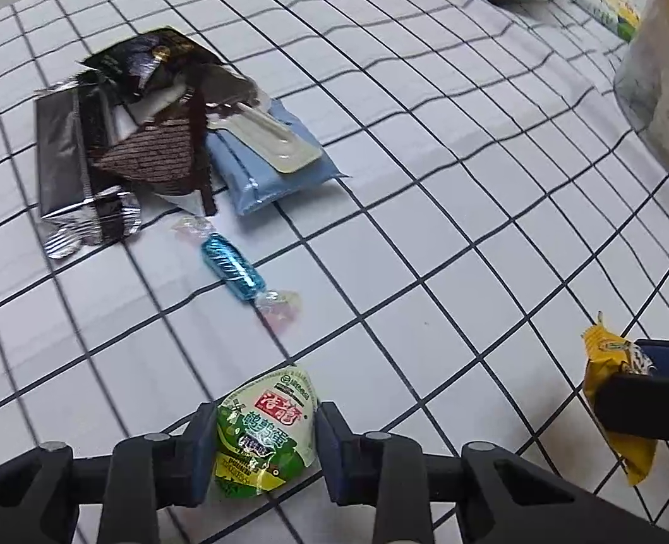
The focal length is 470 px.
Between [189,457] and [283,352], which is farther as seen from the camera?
[283,352]

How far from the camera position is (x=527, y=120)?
1.033ft

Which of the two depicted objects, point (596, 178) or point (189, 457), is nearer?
point (189, 457)

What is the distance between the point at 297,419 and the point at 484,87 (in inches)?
11.17

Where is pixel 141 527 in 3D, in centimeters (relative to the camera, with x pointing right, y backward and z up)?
(-2.9, -6.1, -3.9)

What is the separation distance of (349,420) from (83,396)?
4.48 inches

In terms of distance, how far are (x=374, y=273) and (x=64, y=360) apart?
0.491 feet

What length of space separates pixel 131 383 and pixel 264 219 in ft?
0.334

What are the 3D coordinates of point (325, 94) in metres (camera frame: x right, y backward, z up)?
(-0.003, -0.286, 0.112)

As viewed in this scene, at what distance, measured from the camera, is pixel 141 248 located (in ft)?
0.695

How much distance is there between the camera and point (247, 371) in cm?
19.4

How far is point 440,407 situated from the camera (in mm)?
202

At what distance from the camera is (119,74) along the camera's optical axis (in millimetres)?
236

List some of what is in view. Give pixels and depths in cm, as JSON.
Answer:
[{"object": "black grid", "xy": [430, 166], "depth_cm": 27.0}, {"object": "small green-and-white snack packet", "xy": [266, 438], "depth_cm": 14.1}, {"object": "pale blue pouch", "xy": [272, 166], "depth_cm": 21.9}, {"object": "long black foil bar", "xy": [76, 178], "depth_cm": 20.1}, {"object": "blue foil-wrapped candy", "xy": [231, 267], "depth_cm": 20.5}, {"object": "brown striped triangular packet", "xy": [158, 159], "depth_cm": 20.1}]

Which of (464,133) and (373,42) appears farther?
(373,42)

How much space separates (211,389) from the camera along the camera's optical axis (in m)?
0.187

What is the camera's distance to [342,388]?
0.650 ft

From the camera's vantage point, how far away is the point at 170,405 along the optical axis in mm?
181
